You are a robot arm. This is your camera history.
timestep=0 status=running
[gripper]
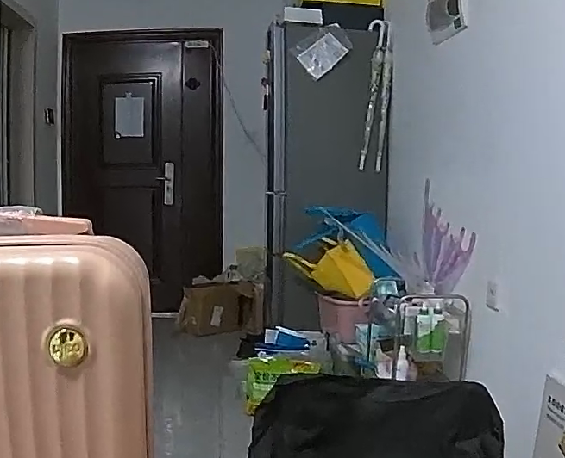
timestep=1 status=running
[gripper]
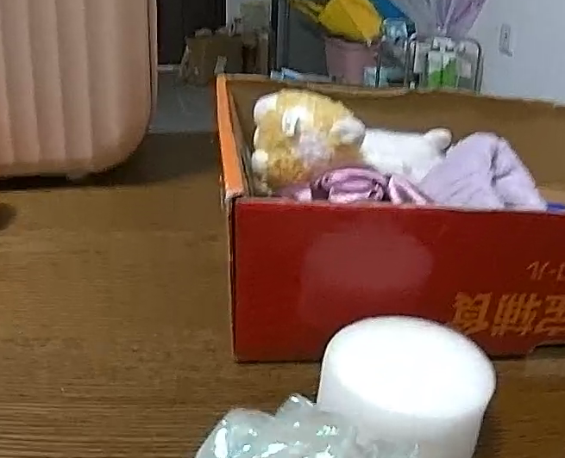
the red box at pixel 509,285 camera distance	0.8 ft.
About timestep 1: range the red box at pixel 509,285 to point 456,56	5.8 ft.
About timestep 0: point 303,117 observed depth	9.7 ft.
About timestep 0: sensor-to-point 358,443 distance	3.9 ft.
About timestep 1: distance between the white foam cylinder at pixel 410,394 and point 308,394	0.2 ft.
